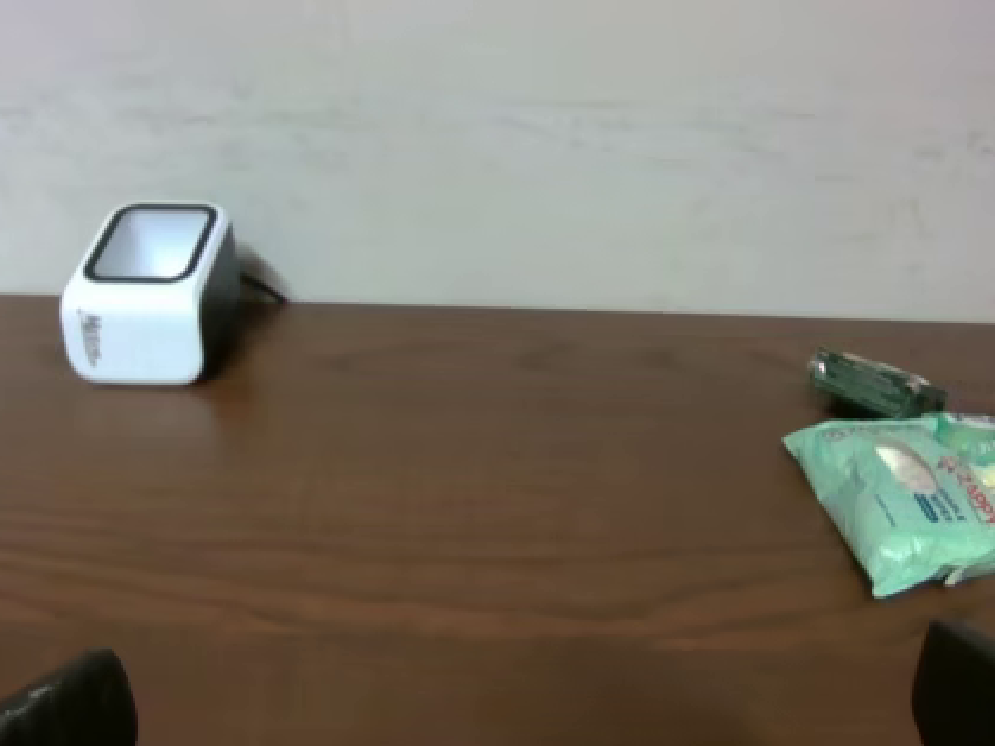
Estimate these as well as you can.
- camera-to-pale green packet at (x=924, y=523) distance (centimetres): 34.6
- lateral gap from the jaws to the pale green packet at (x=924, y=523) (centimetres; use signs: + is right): +18.9
